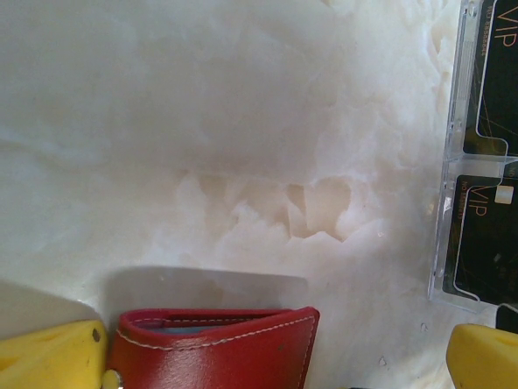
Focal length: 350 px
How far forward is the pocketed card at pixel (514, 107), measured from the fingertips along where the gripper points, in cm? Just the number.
12.9
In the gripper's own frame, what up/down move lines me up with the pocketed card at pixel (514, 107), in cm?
up: 4.2
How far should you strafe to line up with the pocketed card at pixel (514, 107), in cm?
right: 13.2
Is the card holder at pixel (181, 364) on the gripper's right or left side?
left
